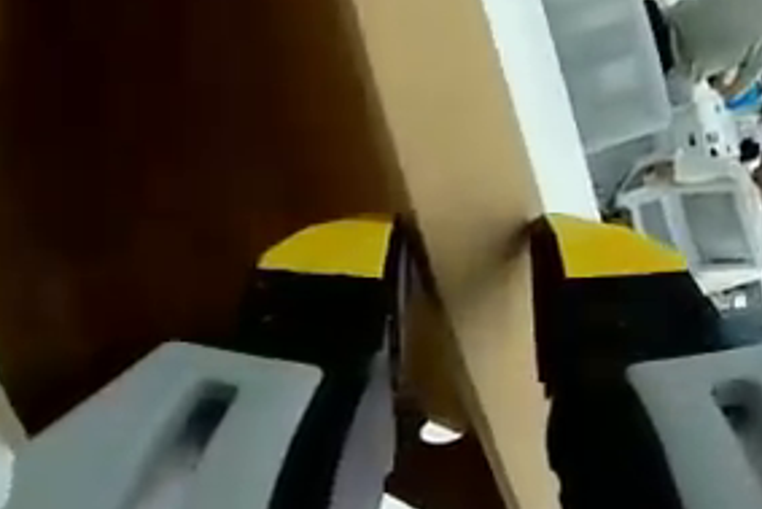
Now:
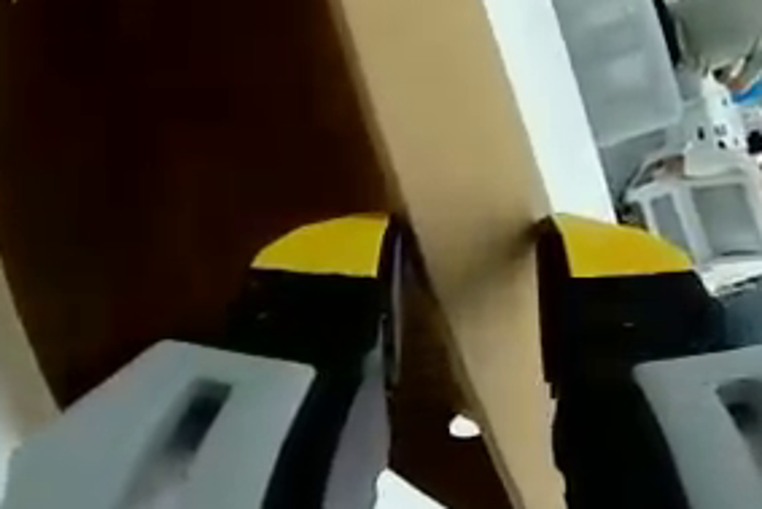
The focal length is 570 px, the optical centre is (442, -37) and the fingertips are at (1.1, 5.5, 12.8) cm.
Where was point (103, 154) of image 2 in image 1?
[73, 145]
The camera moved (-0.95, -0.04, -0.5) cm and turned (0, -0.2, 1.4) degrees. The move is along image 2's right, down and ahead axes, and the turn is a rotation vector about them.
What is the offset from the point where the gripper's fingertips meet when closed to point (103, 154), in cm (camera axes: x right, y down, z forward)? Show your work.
Same point in image 1: (73, 145)
Lens distortion: too large to triangulate
Depth ≈ 24.3 cm
Right of the camera ≈ -17.4 cm
Down from the camera ≈ 9.8 cm
From the fingertips = (right, down, depth) − fingertips = (-17.4, 9.8, 24.3) − (1.1, 5.5, 12.8) = (-18.5, 4.3, 11.5) cm
Is that point where the fingertips would close? no
